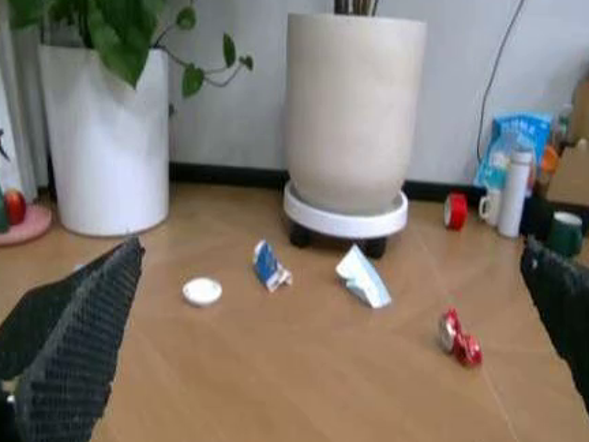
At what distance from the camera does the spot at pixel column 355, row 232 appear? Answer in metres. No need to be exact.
about 1.26 metres
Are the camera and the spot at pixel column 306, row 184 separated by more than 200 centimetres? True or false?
false
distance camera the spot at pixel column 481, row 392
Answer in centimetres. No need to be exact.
about 85 centimetres
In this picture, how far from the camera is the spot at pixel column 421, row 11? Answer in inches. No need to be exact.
about 64 inches
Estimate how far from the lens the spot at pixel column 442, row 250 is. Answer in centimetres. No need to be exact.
about 140 centimetres
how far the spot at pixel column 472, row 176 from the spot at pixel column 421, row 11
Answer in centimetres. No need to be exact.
about 52 centimetres
